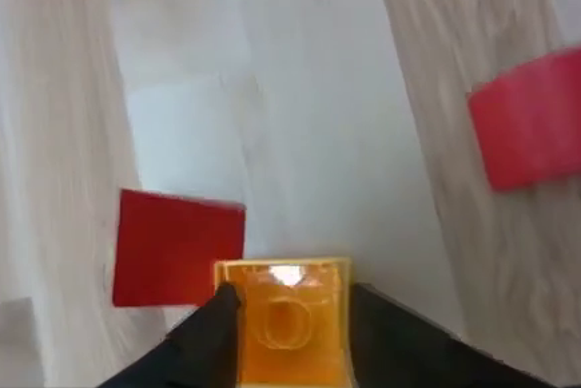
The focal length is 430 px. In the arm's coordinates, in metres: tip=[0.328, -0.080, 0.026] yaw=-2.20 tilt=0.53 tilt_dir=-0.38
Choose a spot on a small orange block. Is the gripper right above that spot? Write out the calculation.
Small orange block: at (293, 291)
Where the gripper would land: (291, 305)
Gap right in the image ~ 0.001 m
Gap up in the image ~ 0.003 m
Image right, in the arm's axes = (cos(yaw), sin(yaw)) = (cos(-2.20), sin(-2.20)) = (-0.589, -0.808)
Image up, in the arm's axes = (-sin(yaw), cos(yaw)) = (0.808, -0.589)
Move = gap right * image right + gap up * image up = 0.001 * (-0.589, -0.808) + 0.003 * (0.808, -0.589) = (0.002, -0.003) m
Goal = tip + move = (0.328, -0.080) + (0.002, -0.003) = (0.330, -0.083) m
Length of the move = sqrt(0.002**2 + (-0.003)**2) = 0.004 m
Lined up (within 0.02 m)? 0.004 < 0.02, so yes
